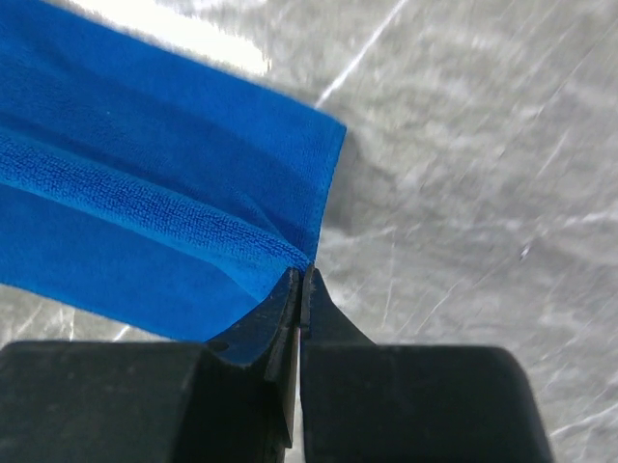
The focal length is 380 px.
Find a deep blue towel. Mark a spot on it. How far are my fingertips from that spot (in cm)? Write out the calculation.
Where the fingertips would meet: at (302, 277), depth ≈ 14.9 cm
Deep blue towel: at (172, 178), depth ≈ 20.6 cm
Ahead = object depth - fingertip depth = 20.6 - 14.9 = 5.7 cm
Right of the fingertips ≈ -7.3 cm
Down from the fingertips ≈ -4.6 cm
Distance = √(ahead² + right² + down²) = √(5.7² + (-7.3)² + (-4.6)²) = 10.3 cm
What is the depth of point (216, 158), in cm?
21.3
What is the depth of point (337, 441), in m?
0.029
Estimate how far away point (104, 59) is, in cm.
20.7
